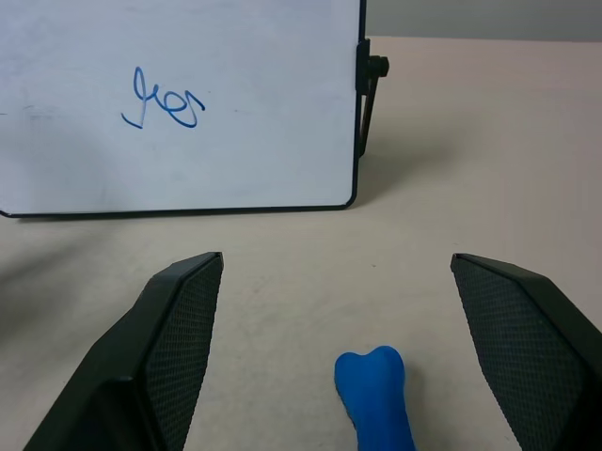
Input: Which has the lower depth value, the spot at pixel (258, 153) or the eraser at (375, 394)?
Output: eraser at (375, 394)
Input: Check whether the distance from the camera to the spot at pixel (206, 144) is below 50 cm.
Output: yes
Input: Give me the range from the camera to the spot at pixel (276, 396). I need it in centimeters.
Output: 18.5
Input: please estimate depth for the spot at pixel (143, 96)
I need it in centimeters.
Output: 25.2
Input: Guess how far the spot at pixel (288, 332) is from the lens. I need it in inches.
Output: 8.4
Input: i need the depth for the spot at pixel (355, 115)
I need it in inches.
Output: 10.3
